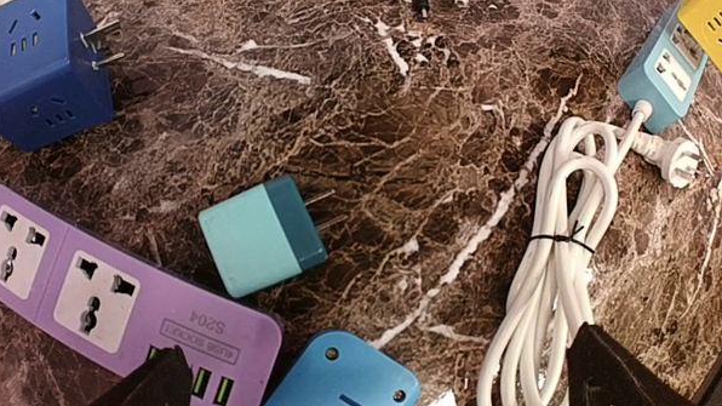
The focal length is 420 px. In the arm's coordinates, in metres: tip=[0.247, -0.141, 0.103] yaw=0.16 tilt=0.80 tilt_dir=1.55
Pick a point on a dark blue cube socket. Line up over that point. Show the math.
Dark blue cube socket: at (30, 61)
Going straight down, the gripper lands at: (328, 347)
Gap right in the picture ≈ -0.138 m
Gap up in the picture ≈ 0.107 m
Picture right, in the arm's axes = (cos(yaw), sin(yaw)) = (cos(0.16), sin(0.16)) = (0.987, 0.159)
Picture up, in the arm's axes = (-sin(yaw), cos(yaw)) = (-0.159, 0.987)
Move = gap right × picture right + gap up × picture up = -0.138 × (0.987, 0.159) + 0.107 × (-0.159, 0.987) = (-0.153, 0.084) m
New position = tip + move = (0.247, -0.141) + (-0.153, 0.084) = (0.094, -0.057) m
Distance to move = √((-0.153)² + 0.084²) = 0.175 m
Lined up to begin with (within 0.02 m)? 0.175 ≥ 0.02, so no
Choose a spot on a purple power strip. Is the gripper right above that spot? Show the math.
Purple power strip: at (85, 286)
Going straight down, the gripper lands at: (328, 347)
Gap right in the picture ≈ -0.103 m
Gap up in the picture ≈ 0.019 m
Picture right, in the arm's axes = (cos(yaw), sin(yaw)) = (cos(0.16), sin(0.16)) = (0.987, 0.159)
Picture up, in the arm's axes = (-sin(yaw), cos(yaw)) = (-0.159, 0.987)
Move = gap right × picture right + gap up × picture up = -0.103 × (0.987, 0.159) + 0.019 × (-0.159, 0.987) = (-0.105, 0.002) m
New position = tip + move = (0.247, -0.141) + (-0.105, 0.002) = (0.142, -0.139) m
Distance to move = √((-0.105)² + 0.002²) = 0.105 m
Lined up (within 0.02 m)? 0.105 ≥ 0.02, so no
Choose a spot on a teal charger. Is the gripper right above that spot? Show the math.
Teal charger: at (258, 236)
Going straight down, the gripper lands at: (328, 347)
Gap right in the picture ≈ -0.030 m
Gap up in the picture ≈ 0.045 m
Picture right, in the arm's axes = (cos(yaw), sin(yaw)) = (cos(0.16), sin(0.16)) = (0.987, 0.159)
Picture up, in the arm's axes = (-sin(yaw), cos(yaw)) = (-0.159, 0.987)
Move = gap right × picture right + gap up × picture up = -0.030 × (0.987, 0.159) + 0.045 × (-0.159, 0.987) = (-0.037, 0.040) m
New position = tip + move = (0.247, -0.141) + (-0.037, 0.040) = (0.210, -0.101) m
Distance to move = √((-0.037)² + 0.040²) = 0.054 m
Lined up (within 0.02 m)? 0.054 ≥ 0.02, so no
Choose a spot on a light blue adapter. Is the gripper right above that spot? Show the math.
Light blue adapter: at (341, 394)
Going straight down, the gripper lands at: (328, 347)
Gap right in the picture ≈ 0.006 m
Gap up in the picture ≈ -0.021 m
Picture right, in the arm's axes = (cos(yaw), sin(yaw)) = (cos(0.16), sin(0.16)) = (0.987, 0.159)
Picture up, in the arm's axes = (-sin(yaw), cos(yaw)) = (-0.159, 0.987)
Move = gap right × picture right + gap up × picture up = 0.006 × (0.987, 0.159) + (-0.021) × (-0.159, 0.987) = (0.009, -0.020) m
New position = tip + move = (0.247, -0.141) + (0.009, -0.020) = (0.256, -0.161) m
Distance to move = √(0.009² + (-0.020)²) = 0.022 m
Lined up (within 0.02 m)? 0.022 ≥ 0.02, so no
